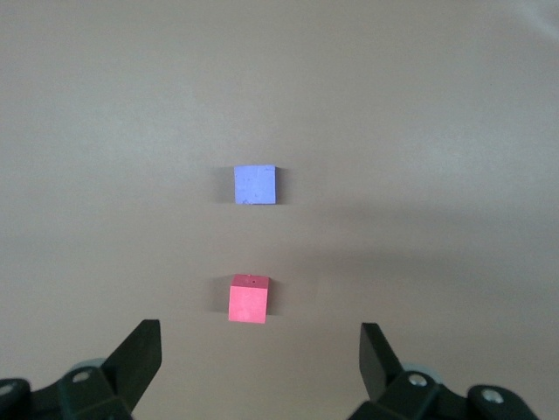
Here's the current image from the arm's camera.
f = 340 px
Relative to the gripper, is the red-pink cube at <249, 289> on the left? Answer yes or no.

Yes

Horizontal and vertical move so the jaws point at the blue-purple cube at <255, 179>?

I'd say 3.1 centimetres to the left and 8.3 centimetres up.

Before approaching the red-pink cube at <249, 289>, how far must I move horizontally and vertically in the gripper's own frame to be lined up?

In the gripper frame, pointing the fingers straight at the red-pink cube at <249, 289> calls for a shift of 4.3 centimetres to the left and 9.1 centimetres down.

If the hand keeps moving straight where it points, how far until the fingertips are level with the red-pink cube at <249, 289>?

Still 37.0 centimetres.

